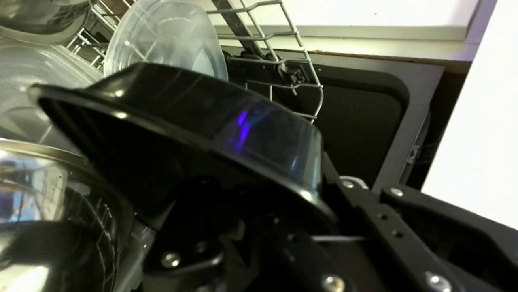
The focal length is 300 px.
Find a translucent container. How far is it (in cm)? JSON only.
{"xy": [164, 35], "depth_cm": 29.8}
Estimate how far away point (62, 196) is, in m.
0.226
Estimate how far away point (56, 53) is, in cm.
25.9
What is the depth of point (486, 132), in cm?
26.1
